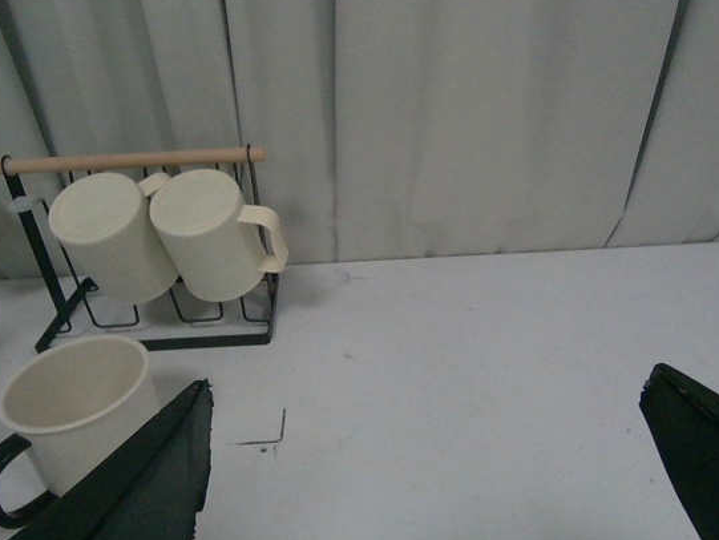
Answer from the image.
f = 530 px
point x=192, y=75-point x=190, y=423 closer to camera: point x=190, y=423
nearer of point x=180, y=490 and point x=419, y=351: point x=180, y=490
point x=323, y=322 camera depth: 21.3 in
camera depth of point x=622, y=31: 19.2 in
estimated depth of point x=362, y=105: 20.1 in
